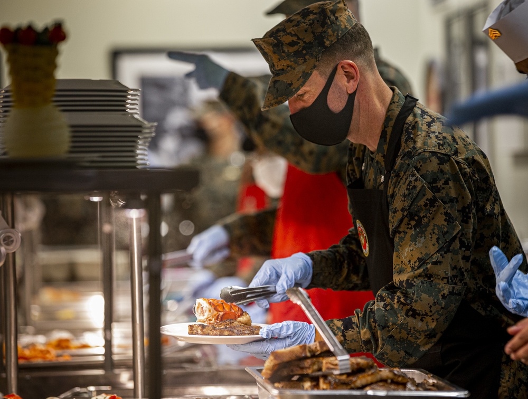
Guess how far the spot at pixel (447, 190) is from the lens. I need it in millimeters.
1896 mm
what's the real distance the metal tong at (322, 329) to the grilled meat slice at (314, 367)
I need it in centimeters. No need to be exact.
7 cm
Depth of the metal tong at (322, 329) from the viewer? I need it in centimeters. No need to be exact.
178 cm
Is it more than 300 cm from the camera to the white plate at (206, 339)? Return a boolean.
false
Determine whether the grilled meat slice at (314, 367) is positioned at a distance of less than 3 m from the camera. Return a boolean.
true
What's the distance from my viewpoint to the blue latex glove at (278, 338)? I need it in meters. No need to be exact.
1.91 m
